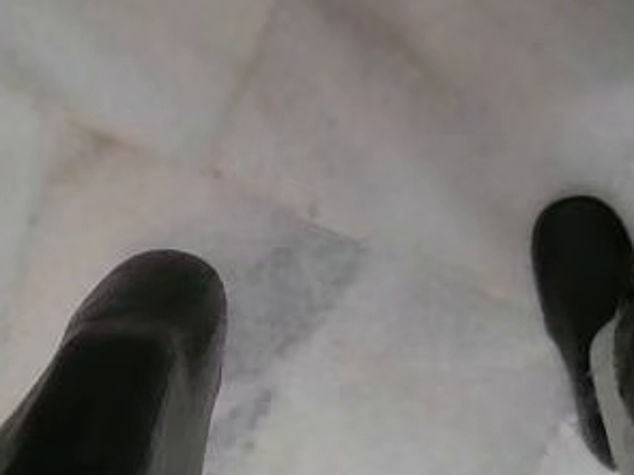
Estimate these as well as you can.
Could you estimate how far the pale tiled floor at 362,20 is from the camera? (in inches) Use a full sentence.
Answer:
The range from the camera to the pale tiled floor at 362,20 is 25.4 in.
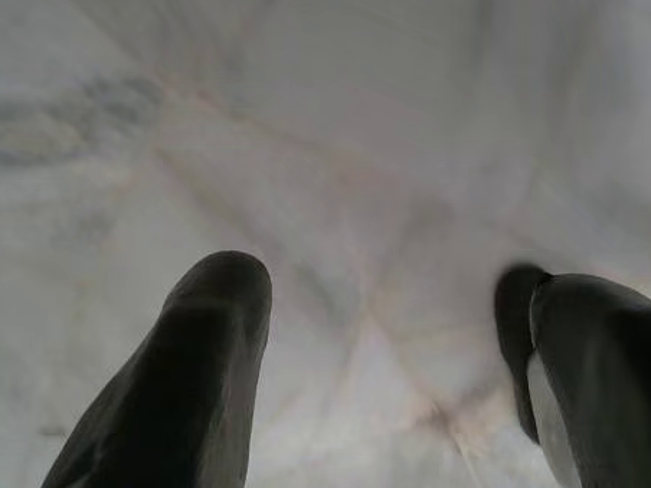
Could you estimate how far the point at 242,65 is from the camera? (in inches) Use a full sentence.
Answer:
The range from the camera to the point at 242,65 is 25.8 in.
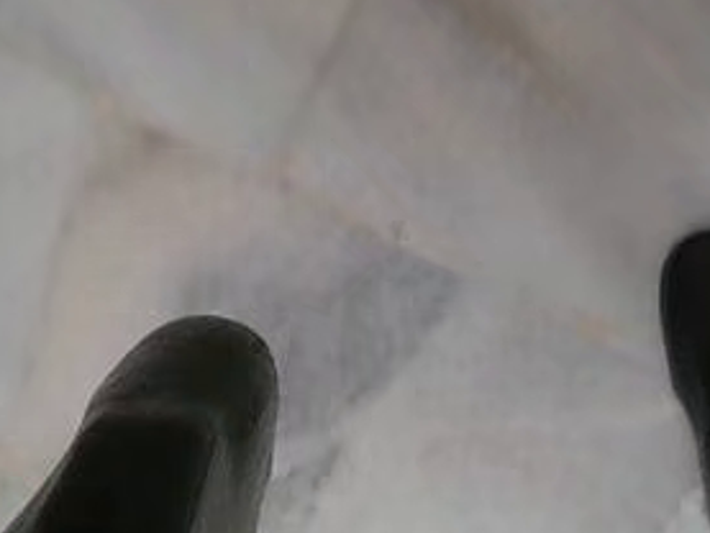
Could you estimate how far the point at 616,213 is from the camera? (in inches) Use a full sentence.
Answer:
The range from the camera to the point at 616,213 is 24.6 in.
